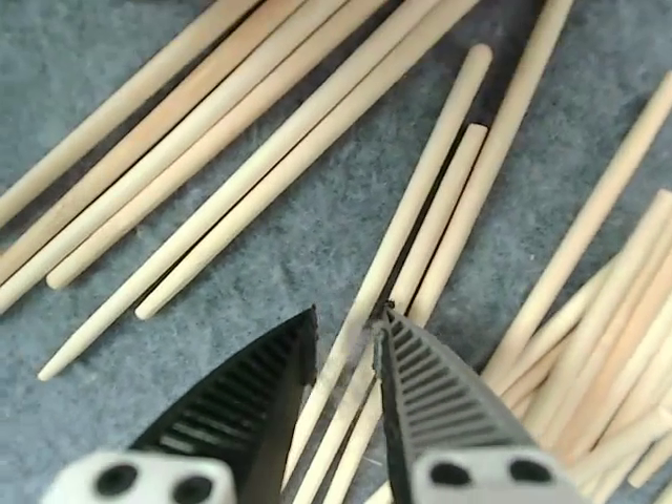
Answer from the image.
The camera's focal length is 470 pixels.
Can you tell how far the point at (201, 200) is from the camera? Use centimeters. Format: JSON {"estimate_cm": 12.9}
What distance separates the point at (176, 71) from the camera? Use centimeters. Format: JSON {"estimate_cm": 11.6}
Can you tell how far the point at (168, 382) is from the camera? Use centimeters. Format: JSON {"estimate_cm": 15.0}
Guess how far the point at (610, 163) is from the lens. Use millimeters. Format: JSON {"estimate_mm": 117}
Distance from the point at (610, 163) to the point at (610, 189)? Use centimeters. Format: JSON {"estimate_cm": 0.8}
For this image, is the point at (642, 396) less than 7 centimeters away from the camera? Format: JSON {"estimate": false}
